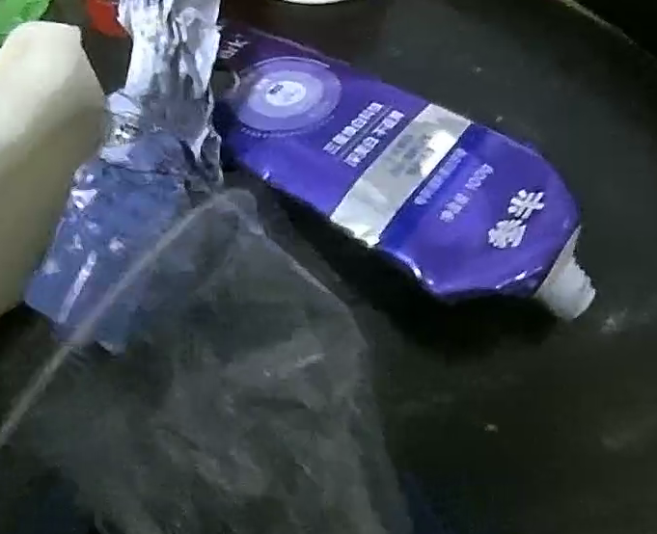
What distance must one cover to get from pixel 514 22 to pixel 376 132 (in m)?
0.106

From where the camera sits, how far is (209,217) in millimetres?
126

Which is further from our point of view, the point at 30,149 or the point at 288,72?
the point at 288,72

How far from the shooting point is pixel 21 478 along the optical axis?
12.0cm

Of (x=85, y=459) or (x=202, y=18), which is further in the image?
(x=202, y=18)

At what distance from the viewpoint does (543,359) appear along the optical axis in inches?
5.76

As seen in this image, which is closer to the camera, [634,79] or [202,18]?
[202,18]

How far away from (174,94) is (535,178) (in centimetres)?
9.2

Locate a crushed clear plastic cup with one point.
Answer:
(234,471)

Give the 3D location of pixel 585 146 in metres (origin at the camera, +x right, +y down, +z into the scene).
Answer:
(0.087, -0.042, 0.185)

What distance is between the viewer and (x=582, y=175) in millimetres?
178

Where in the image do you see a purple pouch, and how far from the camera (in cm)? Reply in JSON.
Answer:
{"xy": [408, 173], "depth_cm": 14.8}

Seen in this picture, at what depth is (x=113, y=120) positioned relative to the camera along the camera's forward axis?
12.9 cm

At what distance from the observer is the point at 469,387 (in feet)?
0.463

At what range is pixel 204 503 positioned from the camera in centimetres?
10.4

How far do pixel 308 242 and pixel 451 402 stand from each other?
5.5 cm

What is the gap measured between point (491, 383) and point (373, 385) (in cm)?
3.0

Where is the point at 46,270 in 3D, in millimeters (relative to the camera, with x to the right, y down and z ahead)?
(-61, 0, 120)

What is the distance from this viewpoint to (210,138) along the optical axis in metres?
0.145
